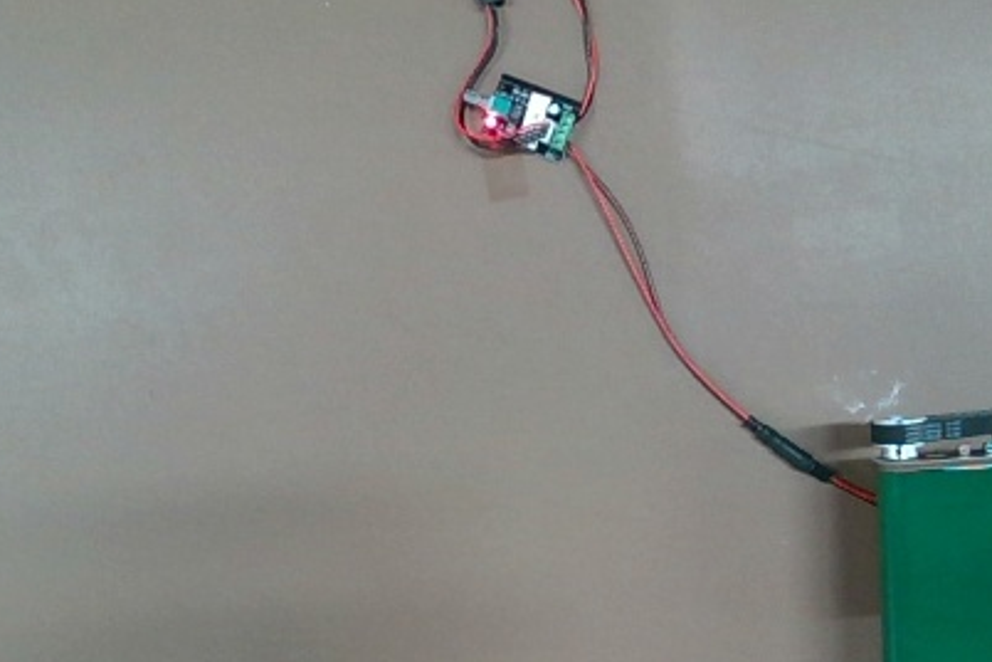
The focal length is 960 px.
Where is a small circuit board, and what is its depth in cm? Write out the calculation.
Position in the image: (531, 119)
Endpoints: (478, 94), (571, 134)
Size in the image = √((571 − 478)² + (134 − 94)²) = 101 px
Physical size ≈ 5.8 cm
Depth = focal length × physical size ÷ size in the image = 960 × 5.8 ÷ 101 = 55.1 cm
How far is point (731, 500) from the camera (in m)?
0.571
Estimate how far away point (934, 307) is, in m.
0.550
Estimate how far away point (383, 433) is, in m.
0.579
